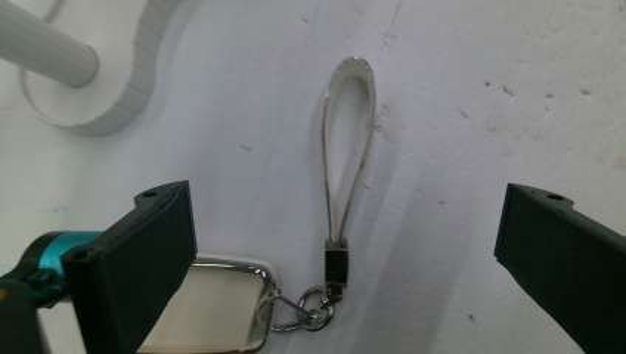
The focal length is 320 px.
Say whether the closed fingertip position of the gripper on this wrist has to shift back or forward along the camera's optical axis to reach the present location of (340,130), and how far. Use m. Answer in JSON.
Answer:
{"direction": "forward", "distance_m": 0.027}

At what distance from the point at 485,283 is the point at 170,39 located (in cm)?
17.8

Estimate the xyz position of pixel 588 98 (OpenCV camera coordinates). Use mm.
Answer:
(113, -33, 131)

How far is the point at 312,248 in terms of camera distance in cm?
13.7

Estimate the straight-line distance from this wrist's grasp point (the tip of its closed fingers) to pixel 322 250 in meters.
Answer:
0.034

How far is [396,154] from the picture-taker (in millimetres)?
137

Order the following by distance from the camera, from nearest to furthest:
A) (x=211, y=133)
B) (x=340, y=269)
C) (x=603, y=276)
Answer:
(x=603, y=276), (x=340, y=269), (x=211, y=133)

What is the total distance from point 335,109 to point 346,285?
0.243 ft

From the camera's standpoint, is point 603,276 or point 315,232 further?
point 315,232

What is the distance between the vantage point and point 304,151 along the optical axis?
142 millimetres

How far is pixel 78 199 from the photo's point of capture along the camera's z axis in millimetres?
151

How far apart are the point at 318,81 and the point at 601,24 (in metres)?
0.120

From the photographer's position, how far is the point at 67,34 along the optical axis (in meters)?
0.146

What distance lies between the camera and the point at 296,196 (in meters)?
0.140

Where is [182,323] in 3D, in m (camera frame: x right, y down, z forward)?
(-0.058, 0.065, 0.140)

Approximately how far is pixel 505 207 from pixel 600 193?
6.9 centimetres

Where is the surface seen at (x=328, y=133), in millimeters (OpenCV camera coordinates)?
(7, -19, 141)

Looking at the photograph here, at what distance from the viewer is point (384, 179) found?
137 millimetres

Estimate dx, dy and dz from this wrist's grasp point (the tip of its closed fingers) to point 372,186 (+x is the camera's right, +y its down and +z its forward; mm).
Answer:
(16, -3, 24)

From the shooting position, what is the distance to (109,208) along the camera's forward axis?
14.9 centimetres

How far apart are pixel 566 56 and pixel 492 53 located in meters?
0.029

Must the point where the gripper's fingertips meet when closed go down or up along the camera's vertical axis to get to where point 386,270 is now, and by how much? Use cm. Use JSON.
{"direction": "down", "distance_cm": 3.2}

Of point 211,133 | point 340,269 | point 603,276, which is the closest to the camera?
point 603,276

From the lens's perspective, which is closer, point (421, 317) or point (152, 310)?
point (152, 310)

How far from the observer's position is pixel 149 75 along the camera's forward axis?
150mm

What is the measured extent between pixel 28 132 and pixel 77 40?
57 mm

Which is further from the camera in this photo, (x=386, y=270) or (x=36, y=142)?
(x=36, y=142)
